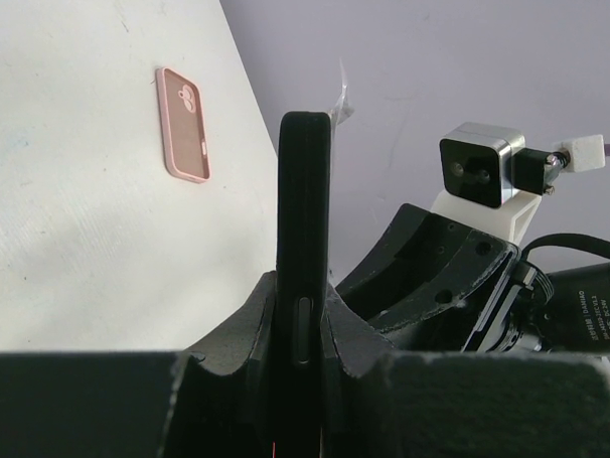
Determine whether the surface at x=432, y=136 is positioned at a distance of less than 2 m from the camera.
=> yep
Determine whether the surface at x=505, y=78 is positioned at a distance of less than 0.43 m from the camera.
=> nope
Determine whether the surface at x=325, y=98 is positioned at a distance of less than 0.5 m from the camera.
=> nope
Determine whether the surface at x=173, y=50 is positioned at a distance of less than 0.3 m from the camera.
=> nope
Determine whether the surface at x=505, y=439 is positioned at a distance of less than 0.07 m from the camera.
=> yep
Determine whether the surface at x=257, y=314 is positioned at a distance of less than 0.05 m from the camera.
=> nope
